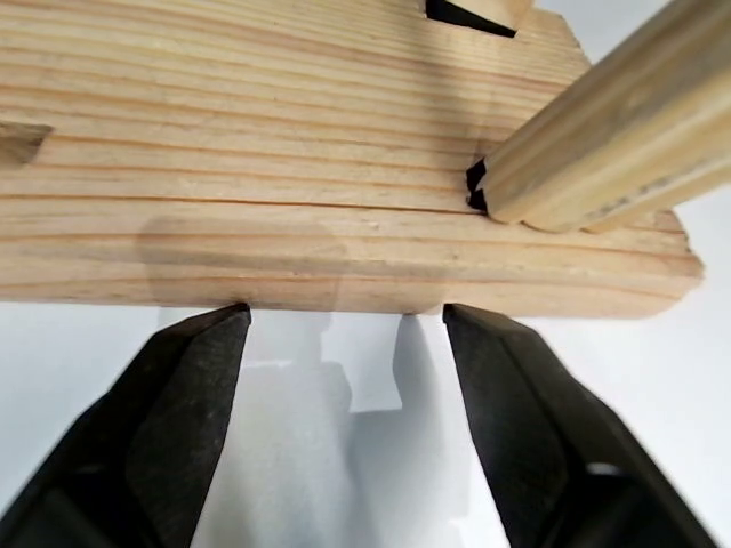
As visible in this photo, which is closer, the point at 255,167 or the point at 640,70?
the point at 640,70

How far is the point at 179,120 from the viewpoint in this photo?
0.097 metres

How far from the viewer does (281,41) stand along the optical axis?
0.120 m

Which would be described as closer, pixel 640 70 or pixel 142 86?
pixel 640 70

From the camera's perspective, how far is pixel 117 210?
0.085 meters

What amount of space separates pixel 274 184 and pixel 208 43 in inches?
2.30

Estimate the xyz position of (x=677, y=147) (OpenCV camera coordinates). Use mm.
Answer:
(65, -30, 70)

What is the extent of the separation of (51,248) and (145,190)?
25 millimetres

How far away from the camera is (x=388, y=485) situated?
0.315 ft

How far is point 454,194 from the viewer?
0.348 feet

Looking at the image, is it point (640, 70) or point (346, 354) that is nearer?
point (640, 70)

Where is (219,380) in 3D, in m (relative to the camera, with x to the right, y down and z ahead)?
(-0.032, 0.020, 0.081)

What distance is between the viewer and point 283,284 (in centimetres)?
10.0

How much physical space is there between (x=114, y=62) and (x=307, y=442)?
125 millimetres

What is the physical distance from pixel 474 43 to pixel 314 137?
93 mm

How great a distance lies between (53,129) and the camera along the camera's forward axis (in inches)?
3.53

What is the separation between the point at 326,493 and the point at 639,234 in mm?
128

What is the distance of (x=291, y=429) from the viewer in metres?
0.097

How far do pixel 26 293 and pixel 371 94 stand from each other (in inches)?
4.74

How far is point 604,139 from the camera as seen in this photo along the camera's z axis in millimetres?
74

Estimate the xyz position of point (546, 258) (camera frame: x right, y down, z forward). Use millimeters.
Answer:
(56, -10, 104)
